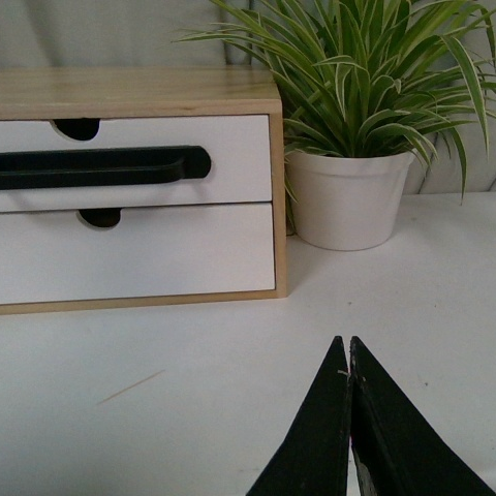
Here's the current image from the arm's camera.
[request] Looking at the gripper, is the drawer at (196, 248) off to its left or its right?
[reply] From what I can see, left.
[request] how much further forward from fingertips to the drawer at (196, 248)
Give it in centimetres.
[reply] It's 28.3 cm.
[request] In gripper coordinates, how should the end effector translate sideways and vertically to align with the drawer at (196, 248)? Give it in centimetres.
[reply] It's 11.4 cm to the left and 13.3 cm down.
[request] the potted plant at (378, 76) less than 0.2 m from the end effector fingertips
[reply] nope
